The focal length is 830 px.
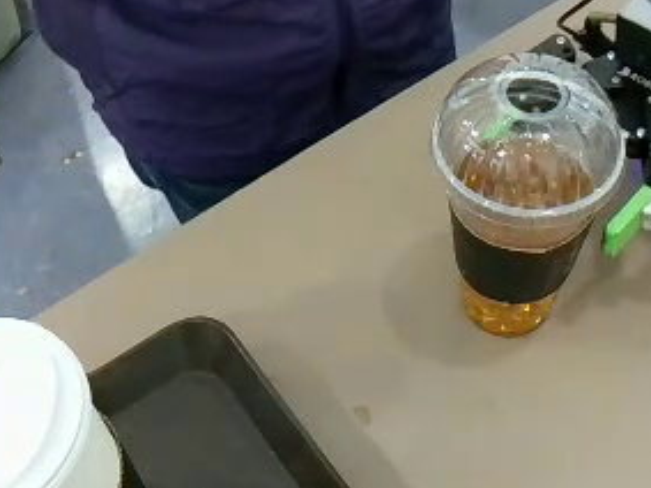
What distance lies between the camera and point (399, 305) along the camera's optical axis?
0.513 meters

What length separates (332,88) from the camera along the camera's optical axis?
674mm

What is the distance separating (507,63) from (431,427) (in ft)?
0.683

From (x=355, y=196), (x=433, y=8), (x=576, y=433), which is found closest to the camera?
(x=576, y=433)

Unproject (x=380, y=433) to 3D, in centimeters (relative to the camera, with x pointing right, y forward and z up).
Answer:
(3.2, 46.6, -10.8)

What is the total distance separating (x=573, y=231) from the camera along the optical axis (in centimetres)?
39.3

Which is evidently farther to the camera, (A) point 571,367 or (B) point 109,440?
(A) point 571,367

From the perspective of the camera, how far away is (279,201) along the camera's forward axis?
56.8cm

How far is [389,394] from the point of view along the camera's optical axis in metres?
0.479

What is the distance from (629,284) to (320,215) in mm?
207

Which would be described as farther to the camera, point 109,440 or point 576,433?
point 576,433

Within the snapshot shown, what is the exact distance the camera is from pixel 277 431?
0.460 meters

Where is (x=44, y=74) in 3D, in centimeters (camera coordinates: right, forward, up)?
(-69.9, 197.8, 42.6)

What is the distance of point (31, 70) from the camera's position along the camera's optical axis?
6.556 feet

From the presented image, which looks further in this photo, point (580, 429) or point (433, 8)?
point (433, 8)

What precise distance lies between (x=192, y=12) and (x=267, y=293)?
202 millimetres

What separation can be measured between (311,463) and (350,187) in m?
0.204

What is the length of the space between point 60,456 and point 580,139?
0.265 meters

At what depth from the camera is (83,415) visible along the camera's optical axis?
1.069 ft

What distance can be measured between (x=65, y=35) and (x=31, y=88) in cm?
146.9

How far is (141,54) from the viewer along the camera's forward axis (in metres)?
0.591

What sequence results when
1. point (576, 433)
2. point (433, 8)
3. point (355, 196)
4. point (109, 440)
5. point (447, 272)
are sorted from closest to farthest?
point (109, 440), point (576, 433), point (447, 272), point (355, 196), point (433, 8)

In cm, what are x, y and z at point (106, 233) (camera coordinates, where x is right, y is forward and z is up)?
(-44.5, 166.3, 2.2)
